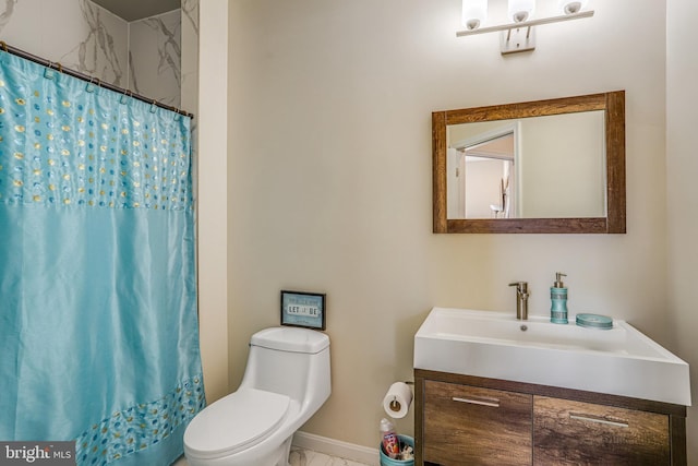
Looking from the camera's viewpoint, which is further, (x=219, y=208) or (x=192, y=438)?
(x=219, y=208)

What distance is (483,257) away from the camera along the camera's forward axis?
5.40ft

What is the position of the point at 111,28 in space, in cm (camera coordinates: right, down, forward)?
(-163, -140, 242)

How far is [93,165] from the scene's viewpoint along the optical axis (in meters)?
1.47

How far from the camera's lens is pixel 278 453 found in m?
1.58

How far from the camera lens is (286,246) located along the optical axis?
203 cm

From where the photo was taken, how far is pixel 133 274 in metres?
1.62

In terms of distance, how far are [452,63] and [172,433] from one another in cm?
231

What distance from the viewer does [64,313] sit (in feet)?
4.46

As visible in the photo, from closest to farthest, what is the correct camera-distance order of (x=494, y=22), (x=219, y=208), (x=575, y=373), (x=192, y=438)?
(x=575, y=373) → (x=192, y=438) → (x=494, y=22) → (x=219, y=208)

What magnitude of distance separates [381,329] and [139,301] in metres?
1.17

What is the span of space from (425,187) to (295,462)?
1.58 metres

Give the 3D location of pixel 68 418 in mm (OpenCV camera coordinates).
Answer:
(-1089, 719, 1369)

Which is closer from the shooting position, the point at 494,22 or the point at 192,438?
the point at 192,438

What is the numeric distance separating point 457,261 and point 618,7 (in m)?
1.24

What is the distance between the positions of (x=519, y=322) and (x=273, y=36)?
6.57 ft

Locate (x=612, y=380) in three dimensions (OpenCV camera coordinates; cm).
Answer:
(83, 46, 111)

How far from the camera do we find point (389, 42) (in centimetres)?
179

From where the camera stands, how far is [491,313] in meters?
1.61

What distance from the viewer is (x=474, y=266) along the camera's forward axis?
1.66 metres

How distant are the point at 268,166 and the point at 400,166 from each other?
784mm

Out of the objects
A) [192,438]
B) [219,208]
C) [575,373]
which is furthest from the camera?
[219,208]

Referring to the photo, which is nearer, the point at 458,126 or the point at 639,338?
the point at 639,338
